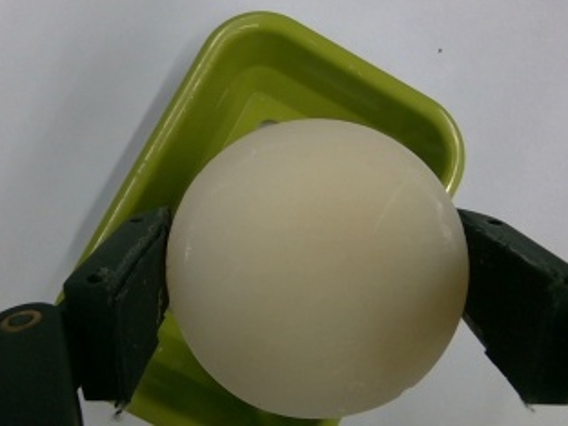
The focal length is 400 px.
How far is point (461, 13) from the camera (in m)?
0.168
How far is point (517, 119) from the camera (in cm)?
16.7
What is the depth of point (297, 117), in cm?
15.0
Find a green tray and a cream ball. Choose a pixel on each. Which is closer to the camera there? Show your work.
Green tray: at (273, 75), depth ≈ 14.3 cm
Cream ball: at (319, 252), depth ≈ 7.5 cm
Comparison: 7.5 < 14.3
Closer to the camera: cream ball
